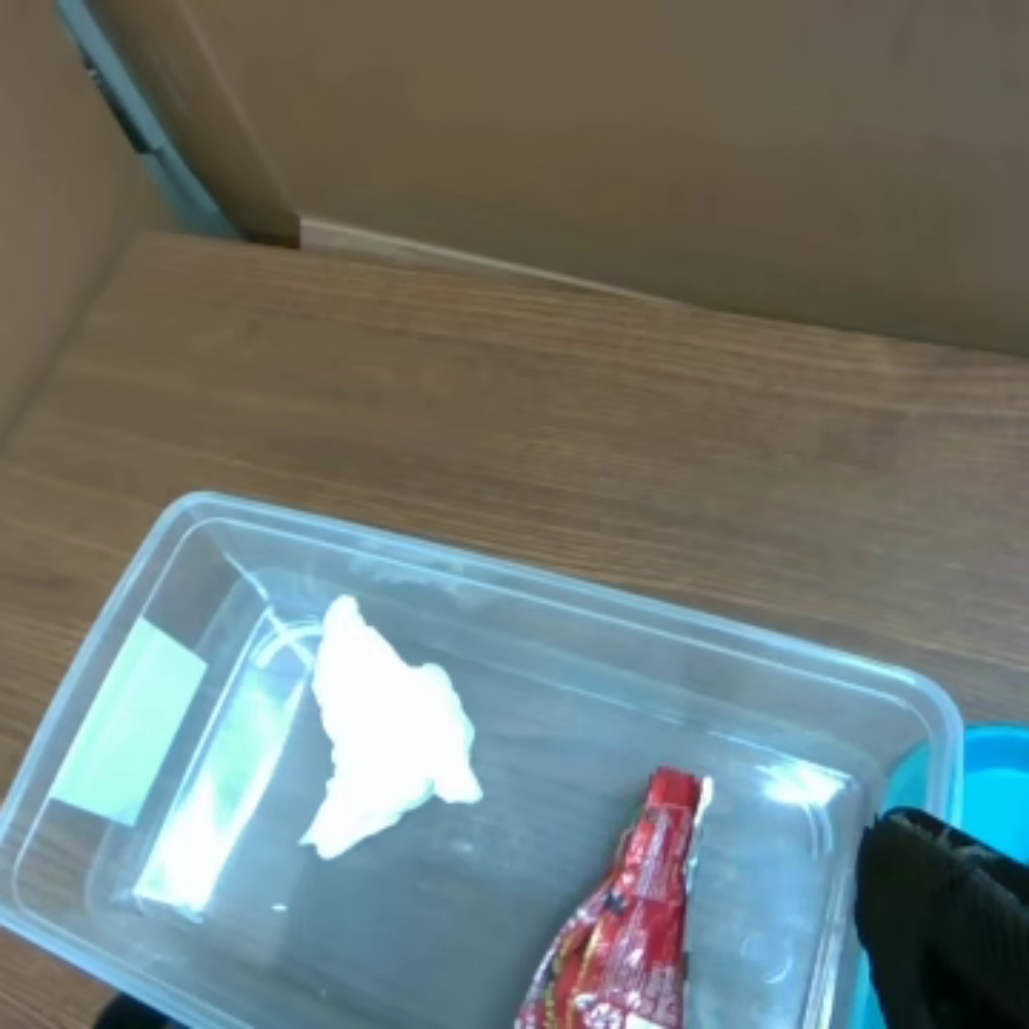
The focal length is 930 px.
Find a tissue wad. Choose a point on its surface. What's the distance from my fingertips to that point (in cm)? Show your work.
Where the fingertips would meet: pixel (411, 846), depth ~ 9.5 cm
Tissue wad: pixel (395, 724), depth ~ 38.7 cm
Forward = object depth - fingertip depth = 38.7 - 9.5 = 29.2 cm
Right of the fingertips ~ -0.9 cm
Down from the fingertips ~ 5.2 cm
Total distance = sqrt(forward**2 + right**2 + down**2) = sqrt(29.2**2 + (-0.9)**2 + 5.2**2) = 29.7 cm
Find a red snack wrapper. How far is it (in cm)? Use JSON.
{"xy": [610, 973], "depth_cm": 34.9}
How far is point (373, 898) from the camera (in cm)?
40.4
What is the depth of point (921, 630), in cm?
40.7
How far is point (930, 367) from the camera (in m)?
0.465
